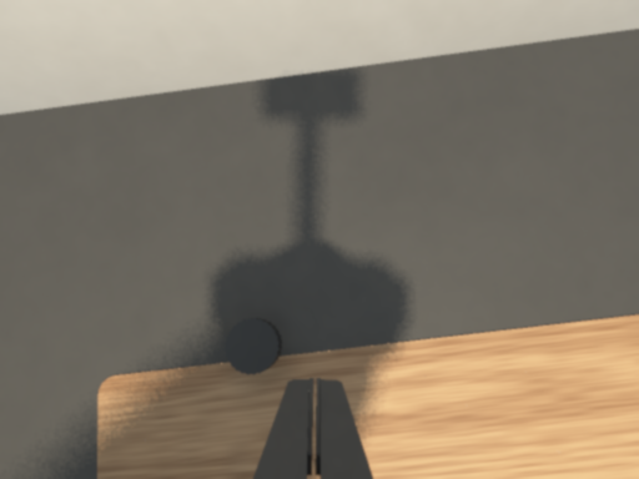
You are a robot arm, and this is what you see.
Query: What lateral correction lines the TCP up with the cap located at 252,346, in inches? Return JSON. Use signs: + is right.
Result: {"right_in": -1.6}
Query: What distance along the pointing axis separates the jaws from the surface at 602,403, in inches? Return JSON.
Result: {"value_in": 2.9}
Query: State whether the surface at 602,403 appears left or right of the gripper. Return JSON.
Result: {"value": "right"}
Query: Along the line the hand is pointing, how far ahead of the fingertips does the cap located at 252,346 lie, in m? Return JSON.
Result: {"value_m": 0.093}
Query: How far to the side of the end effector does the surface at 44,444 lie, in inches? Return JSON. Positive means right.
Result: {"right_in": -7.0}
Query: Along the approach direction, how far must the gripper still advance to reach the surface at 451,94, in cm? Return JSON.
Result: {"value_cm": 21.6}
